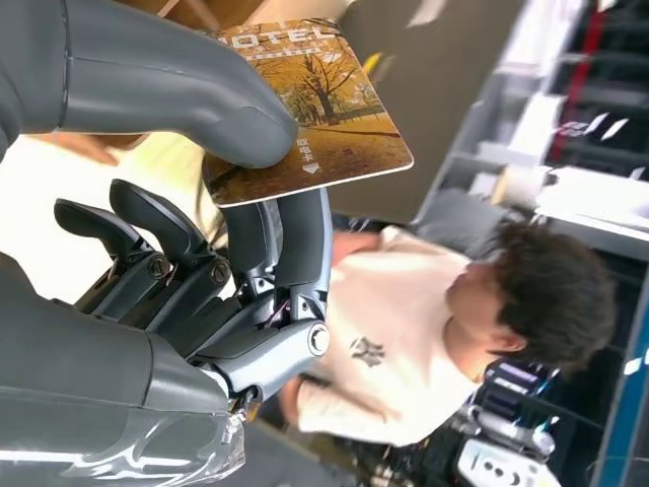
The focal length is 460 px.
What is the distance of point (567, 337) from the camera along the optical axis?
68.2 centimetres

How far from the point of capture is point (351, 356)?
0.927m

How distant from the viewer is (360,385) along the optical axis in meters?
0.914

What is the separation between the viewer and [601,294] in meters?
0.675

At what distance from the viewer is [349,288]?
3.276ft

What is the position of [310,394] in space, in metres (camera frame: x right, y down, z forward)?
(-0.031, 0.316, 0.951)

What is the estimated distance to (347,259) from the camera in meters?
1.042

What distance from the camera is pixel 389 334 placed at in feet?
3.049

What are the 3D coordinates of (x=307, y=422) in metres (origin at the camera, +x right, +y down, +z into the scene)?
(-0.037, 0.372, 0.941)

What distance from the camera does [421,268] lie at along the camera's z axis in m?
1.000

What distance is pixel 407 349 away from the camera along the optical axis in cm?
91.1

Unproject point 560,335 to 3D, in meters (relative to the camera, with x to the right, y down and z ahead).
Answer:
(0.341, 0.133, 0.685)
